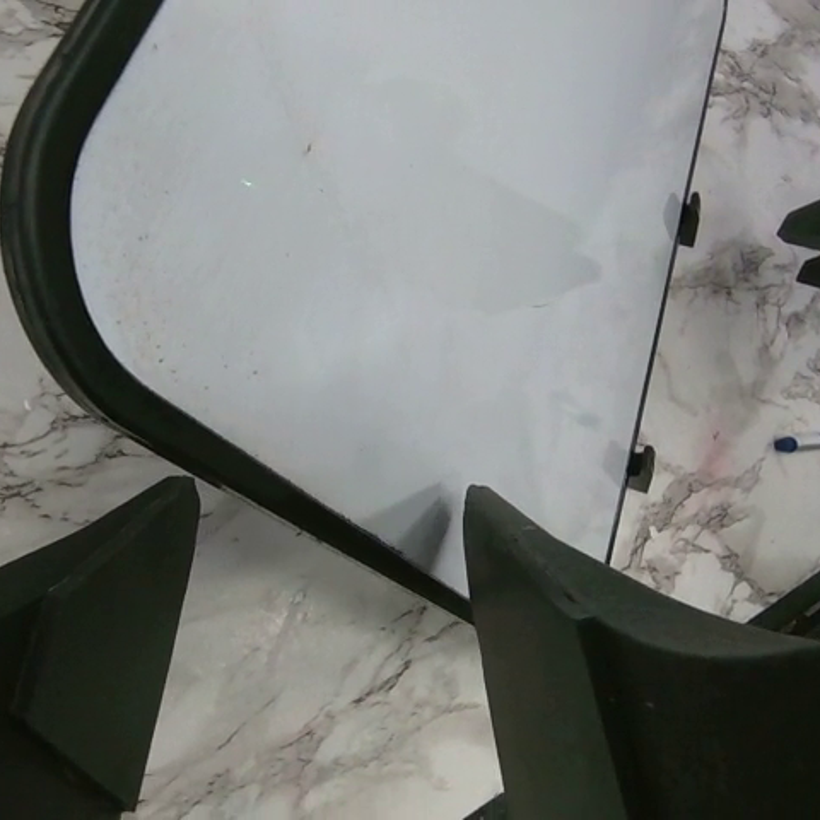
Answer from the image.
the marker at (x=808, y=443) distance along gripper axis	18.3 centimeters
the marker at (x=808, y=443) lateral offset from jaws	right 30.5 centimeters
